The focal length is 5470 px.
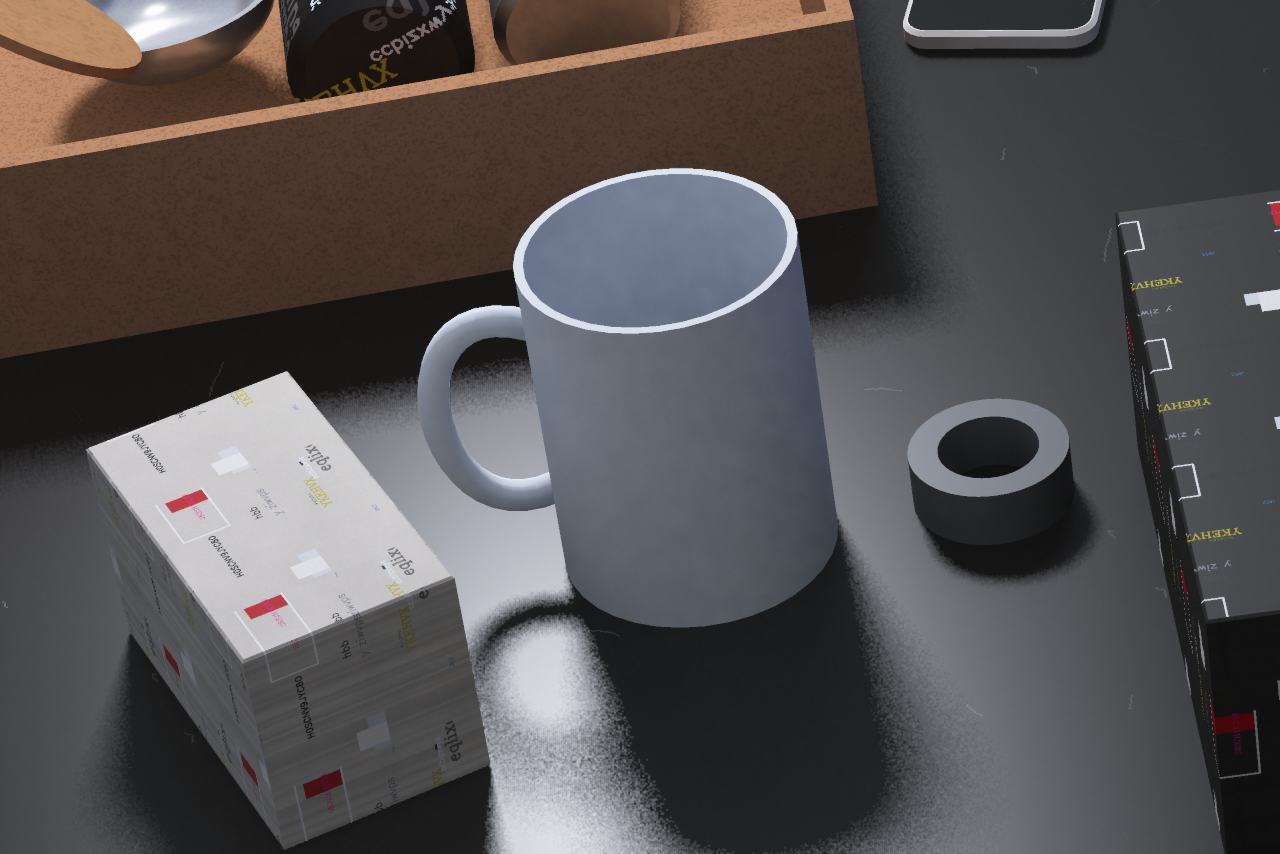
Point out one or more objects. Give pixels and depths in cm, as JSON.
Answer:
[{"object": "bowl", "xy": [185, 34], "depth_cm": 197.4}, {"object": "box", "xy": [290, 608], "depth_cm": 160.2}]

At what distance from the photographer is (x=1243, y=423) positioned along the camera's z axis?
1.582 m

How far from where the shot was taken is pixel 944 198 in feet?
6.097

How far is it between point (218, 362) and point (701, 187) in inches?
8.83

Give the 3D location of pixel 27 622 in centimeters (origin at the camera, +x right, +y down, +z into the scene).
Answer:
(-19.4, 6.2, 173.5)

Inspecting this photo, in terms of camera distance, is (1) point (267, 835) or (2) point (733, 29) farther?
(2) point (733, 29)

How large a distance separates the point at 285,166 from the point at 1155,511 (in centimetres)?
33.1

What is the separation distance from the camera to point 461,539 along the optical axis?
5.708 feet

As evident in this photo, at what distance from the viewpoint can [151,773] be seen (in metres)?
1.666

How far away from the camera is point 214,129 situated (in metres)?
1.814

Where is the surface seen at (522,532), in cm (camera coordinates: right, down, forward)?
(-3.7, 3.4, 173.9)

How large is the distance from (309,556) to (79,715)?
0.116 metres

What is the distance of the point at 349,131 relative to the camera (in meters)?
1.819

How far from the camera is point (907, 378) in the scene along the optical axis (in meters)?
1.778

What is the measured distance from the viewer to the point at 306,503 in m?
1.642

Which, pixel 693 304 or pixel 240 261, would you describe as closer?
pixel 693 304

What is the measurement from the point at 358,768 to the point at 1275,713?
0.278 m
